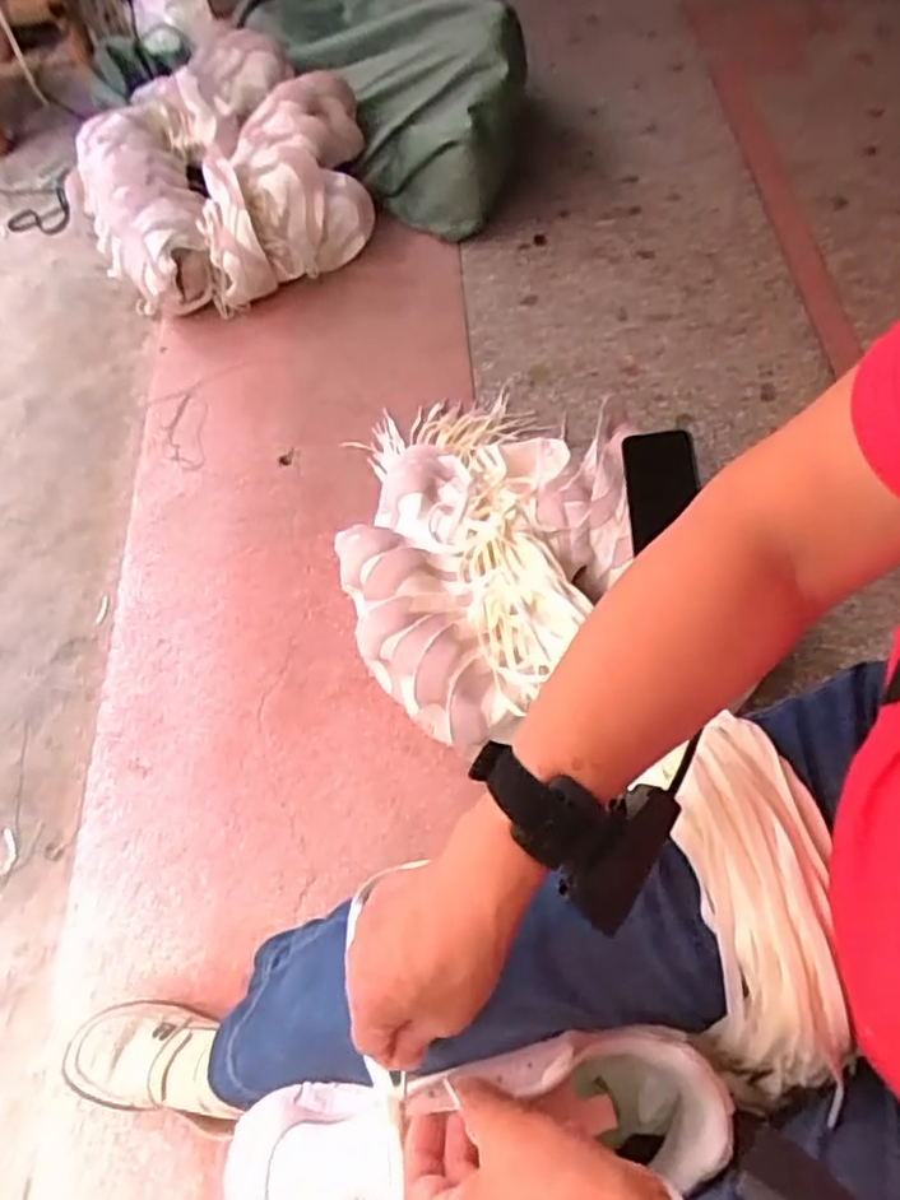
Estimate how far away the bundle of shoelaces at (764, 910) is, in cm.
39.7
